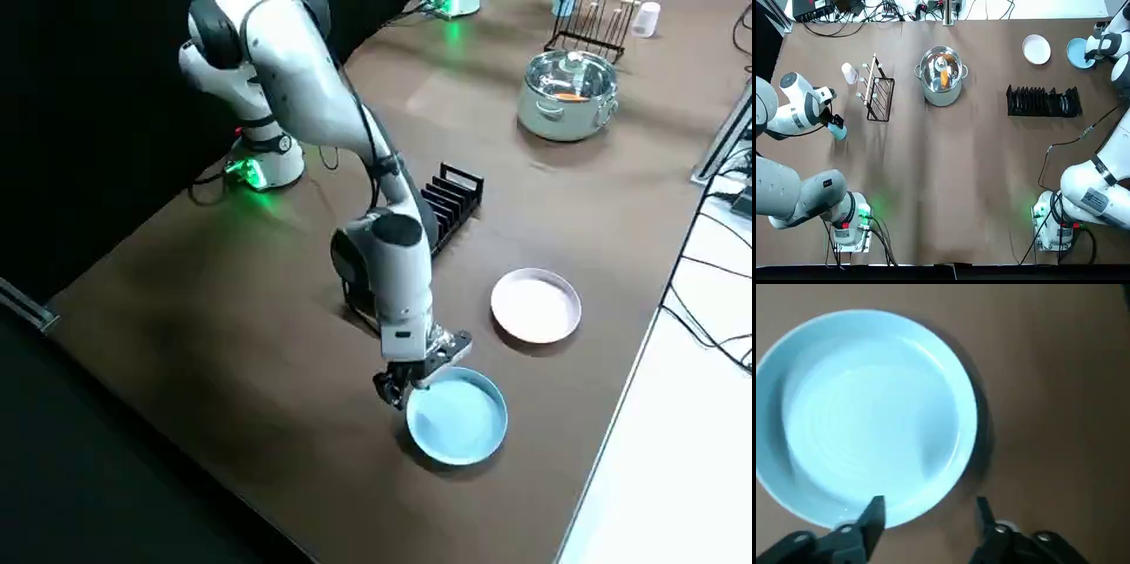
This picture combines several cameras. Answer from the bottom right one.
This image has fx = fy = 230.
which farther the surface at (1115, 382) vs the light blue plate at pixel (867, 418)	The surface at (1115, 382)
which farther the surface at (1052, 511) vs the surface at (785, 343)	The surface at (1052, 511)
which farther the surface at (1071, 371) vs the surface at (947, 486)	The surface at (1071, 371)
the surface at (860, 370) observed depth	19.8 centimetres
